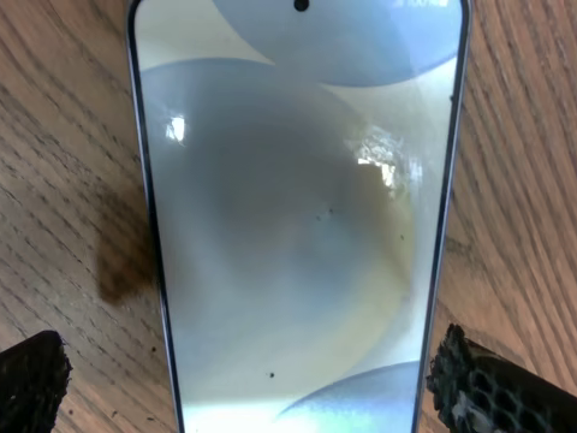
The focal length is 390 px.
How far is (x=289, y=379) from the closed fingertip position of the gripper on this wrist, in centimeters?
2.7

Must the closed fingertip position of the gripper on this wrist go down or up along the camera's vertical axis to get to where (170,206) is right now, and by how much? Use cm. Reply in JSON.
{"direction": "up", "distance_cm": 3.6}

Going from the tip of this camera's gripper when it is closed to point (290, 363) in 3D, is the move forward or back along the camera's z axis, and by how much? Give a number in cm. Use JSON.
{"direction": "forward", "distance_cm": 1.9}

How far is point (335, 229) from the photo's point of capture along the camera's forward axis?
103 millimetres

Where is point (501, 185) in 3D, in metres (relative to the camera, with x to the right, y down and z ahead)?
(0.061, -0.009, 0.117)

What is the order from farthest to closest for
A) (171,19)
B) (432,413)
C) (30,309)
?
(432,413), (30,309), (171,19)

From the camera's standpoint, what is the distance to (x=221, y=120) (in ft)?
0.295

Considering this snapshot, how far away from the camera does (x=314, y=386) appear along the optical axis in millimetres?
118

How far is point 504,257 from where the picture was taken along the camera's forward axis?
0.409 ft

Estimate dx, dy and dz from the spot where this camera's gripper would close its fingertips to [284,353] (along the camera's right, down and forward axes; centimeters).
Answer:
(0.7, 0.5, 1.8)

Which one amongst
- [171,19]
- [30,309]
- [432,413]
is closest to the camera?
[171,19]

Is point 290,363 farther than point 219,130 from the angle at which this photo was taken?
Yes

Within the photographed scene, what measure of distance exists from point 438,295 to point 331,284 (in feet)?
0.130

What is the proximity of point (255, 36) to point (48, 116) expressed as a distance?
5.4cm

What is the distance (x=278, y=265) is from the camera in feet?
0.340

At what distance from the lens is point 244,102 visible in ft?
0.294

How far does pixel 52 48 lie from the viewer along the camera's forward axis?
87 mm

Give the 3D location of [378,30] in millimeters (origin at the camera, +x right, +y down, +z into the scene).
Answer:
(20, -41, 88)

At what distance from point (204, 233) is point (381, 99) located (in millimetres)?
54

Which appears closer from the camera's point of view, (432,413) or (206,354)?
(206,354)

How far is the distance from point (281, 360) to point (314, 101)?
0.237 feet

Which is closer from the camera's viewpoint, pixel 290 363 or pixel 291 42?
pixel 291 42

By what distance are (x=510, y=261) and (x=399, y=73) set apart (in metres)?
0.072

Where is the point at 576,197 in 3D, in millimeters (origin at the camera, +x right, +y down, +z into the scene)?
(85, -5, 122)

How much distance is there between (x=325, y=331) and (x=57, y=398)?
71mm

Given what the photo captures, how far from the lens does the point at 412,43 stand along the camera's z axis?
0.090 m

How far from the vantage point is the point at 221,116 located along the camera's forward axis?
90 mm
